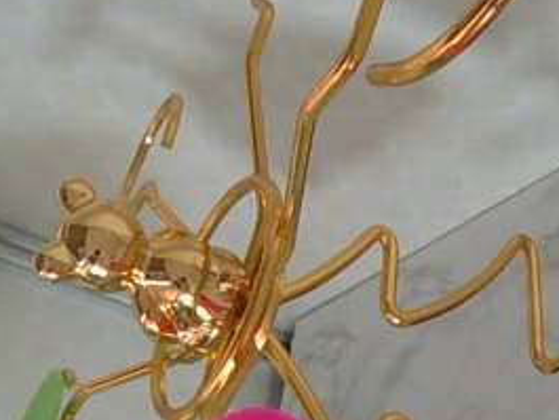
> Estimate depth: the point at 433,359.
63.2 centimeters.
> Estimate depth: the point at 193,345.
20.8 centimeters.
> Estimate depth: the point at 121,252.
20.0 centimeters.
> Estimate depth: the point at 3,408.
78.6 centimeters.
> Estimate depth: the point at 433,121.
57.2 centimeters.
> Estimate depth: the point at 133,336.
88.3 centimeters.
